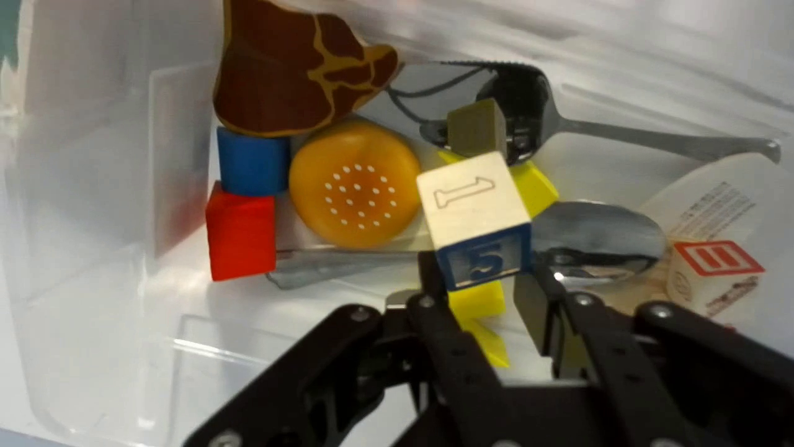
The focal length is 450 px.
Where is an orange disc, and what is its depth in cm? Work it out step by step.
Position in the image: (354, 171)
Endpoints: (354, 120), (354, 248)
Size in pixels = 248 - 120 = 128 px
True size: about 6.8 cm
Distance from the camera = focal length * true size / size in pixels = 450 * 6.8 / 128 = 23.9 cm
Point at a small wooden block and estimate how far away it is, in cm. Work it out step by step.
Position in the image: (478, 219)
Endpoints: (461, 161), (495, 279)
Size in pixels = sqrt((495 - 461)^2 + (279 - 161)^2) = 123 px
True size: about 4.1 cm
Distance from the camera = focal length * true size / size in pixels = 450 * 4.1 / 123 = 15.0 cm
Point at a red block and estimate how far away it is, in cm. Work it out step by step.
Position in the image: (240, 216)
Endpoints: (239, 195), (242, 276)
Size in pixels = sqrt((242 - 239)^2 + (276 - 195)^2) = 81 px
True size: about 4.5 cm
Distance from the camera = focal length * true size / size in pixels = 450 * 4.5 / 81 = 25.0 cm
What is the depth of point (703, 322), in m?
0.116
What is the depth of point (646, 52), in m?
0.216
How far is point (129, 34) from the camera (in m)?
0.225
